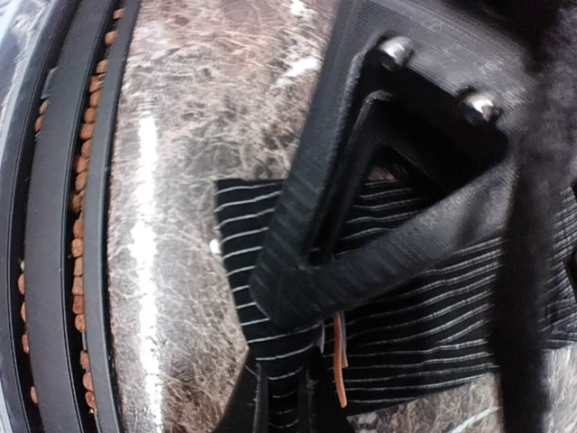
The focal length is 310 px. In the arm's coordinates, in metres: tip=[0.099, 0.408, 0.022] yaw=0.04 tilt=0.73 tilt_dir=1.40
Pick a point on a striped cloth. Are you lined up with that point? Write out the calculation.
Striped cloth: at (417, 340)
Spot straight below the gripper: (281, 373)
Error right in the picture ≈ 0.057 m
Error up in the picture ≈ 0.006 m
Picture right, in the arm's axes = (cos(yaw), sin(yaw)) = (cos(0.04), sin(0.04)) = (0.999, 0.040)
Picture up, in the arm's axes = (-sin(yaw), cos(yaw)) = (-0.040, 0.999)
Move = error right × picture right + error up × picture up = 0.057 × (0.999, 0.040) + 0.006 × (-0.040, 0.999) = (0.057, 0.008) m
New position = tip + move = (0.099, 0.408) + (0.057, 0.008) = (0.156, 0.416) m
Distance to move = √(0.057² + 0.008²) = 0.058 m
Lined up (within 0.02 m)? 0.058 ≥ 0.02, so no
